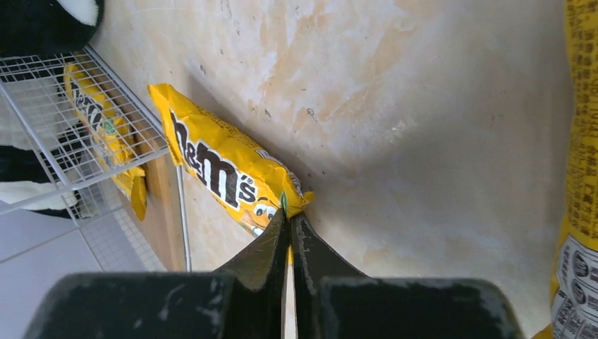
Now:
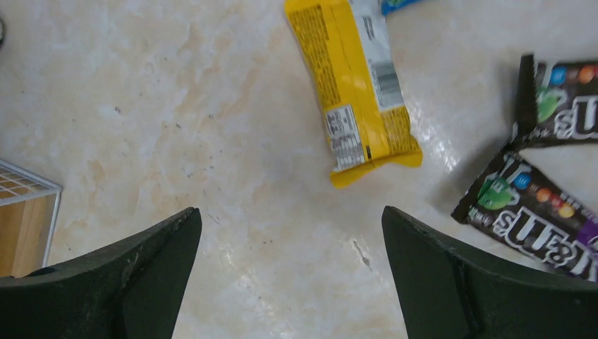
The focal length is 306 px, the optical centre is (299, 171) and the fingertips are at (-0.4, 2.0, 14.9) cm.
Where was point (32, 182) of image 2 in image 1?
[156, 133]
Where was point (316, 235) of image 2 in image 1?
out of view
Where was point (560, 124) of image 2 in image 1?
out of view
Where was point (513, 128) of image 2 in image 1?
out of view
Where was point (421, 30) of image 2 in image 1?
out of view
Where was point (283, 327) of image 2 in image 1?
out of view
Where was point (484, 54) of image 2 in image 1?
out of view
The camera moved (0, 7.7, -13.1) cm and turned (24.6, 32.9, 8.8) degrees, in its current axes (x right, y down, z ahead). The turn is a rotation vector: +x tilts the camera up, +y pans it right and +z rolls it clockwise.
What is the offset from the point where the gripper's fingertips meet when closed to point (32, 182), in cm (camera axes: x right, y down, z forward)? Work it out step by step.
Same point in image 1: (156, 133)
Lens distortion: small
Without the rotation = (156, 133) rotated by (-24.6, -32.9, -8.8) degrees = (-220, 360)
Shift in x = -220 - 32 = -252 px
Pixels from centre = -220 - 299 = -519 px
Depth = (focal length * move right - pixels from centre * move ahead) / shift = (306 * 0 - (-519) * (-13.1)) / (-252) = (0 - 6798.9) / (-252) = -6798.9 / (-252) = 27.0 cm
Right of the camera ~ -23.9 cm
Down from the camera ~ 1.0 cm
From the fingertips = (right, down, depth) - fingertips = (-23.9, 1.0, 27.0) - (-0.4, 2.0, 14.9) = (-23.5, -1.0, 12.1) cm
Between the fingers? no
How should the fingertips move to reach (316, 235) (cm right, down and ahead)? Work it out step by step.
Same point in image 1: out of view, so can't triangulate
Depth by eye ~ 23.8 cm
Right of the camera = (x - centre x) * depth / focal length = (316 - 299) * 23.8 / 306 = 1.3 cm
Down from the camera = (y - centre y) * depth / focal length = (235 - 171) * 23.8 / 306 = 5.0 cm
From the fingertips = (right, down, depth) - fingertips = (1.3, 5.0, 23.8) - (-0.4, 2.0, 14.9) = (1.7, 3.0, 8.9) cm
Between the fingers? no
